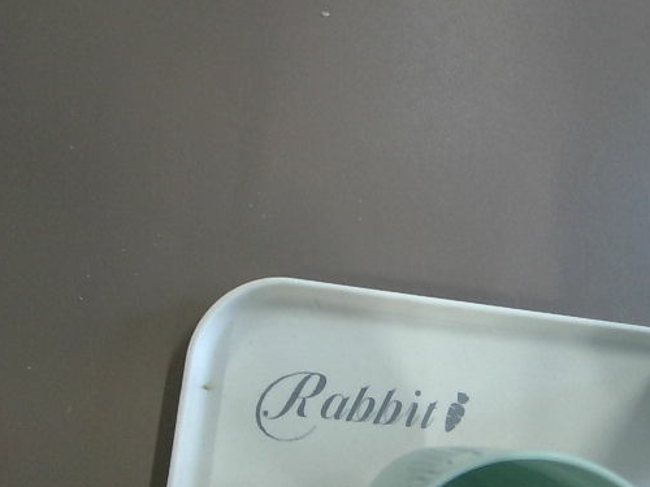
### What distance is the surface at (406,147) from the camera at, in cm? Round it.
27 centimetres or so.

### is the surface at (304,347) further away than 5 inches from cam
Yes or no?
Yes.

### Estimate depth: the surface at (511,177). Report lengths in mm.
Depth: 274 millimetres.

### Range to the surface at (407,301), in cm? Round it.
25 centimetres or so.

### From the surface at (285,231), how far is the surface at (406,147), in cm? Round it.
About 7 centimetres.

